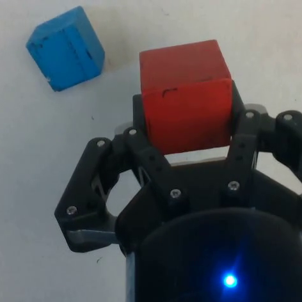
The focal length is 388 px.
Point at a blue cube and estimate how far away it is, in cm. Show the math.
Pixel: (66, 49)
Endpoints: (50, 20), (82, 82)
Span in pixels = √((82 − 50)² + (82 − 20)²) = 70 px
Real span ≈ 6.5 cm
Distance from the camera = focal length × real span ÷ span in pixels = 388 × 6.5 ÷ 70 = 36.0 cm
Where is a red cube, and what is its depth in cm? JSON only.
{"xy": [186, 97], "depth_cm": 18.8}
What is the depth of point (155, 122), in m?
0.198
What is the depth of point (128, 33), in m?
0.378
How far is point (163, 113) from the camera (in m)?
0.194
